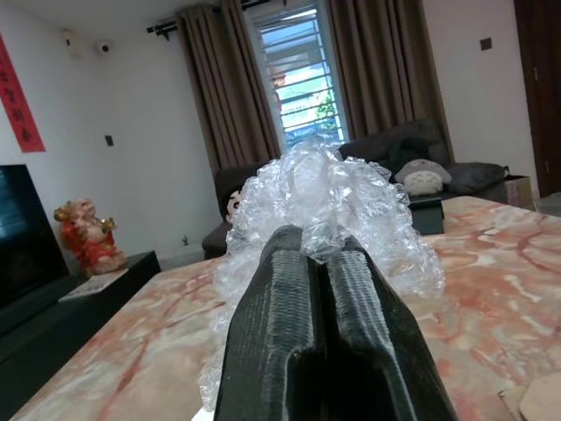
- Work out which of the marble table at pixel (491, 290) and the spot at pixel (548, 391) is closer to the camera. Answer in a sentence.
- From the camera's viewpoint, the closer of the marble table at pixel (491, 290) and the spot at pixel (548, 391) is the spot at pixel (548, 391).
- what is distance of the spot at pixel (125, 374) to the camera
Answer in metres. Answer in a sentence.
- Seen from the camera, the spot at pixel (125, 374) lies at a depth of 0.491 m.
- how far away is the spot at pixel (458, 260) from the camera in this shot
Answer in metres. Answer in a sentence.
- The distance from the camera to the spot at pixel (458, 260) comes out to 0.573 m.
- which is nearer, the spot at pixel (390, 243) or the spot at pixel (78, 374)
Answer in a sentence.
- Depth-wise, of the spot at pixel (390, 243) and the spot at pixel (78, 374), the nearer is the spot at pixel (390, 243).
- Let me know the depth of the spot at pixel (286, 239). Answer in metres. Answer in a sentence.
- The photo places the spot at pixel (286, 239) at a depth of 0.082 m.
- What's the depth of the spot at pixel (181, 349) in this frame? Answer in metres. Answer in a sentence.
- The spot at pixel (181, 349) appears at a camera distance of 0.520 m.
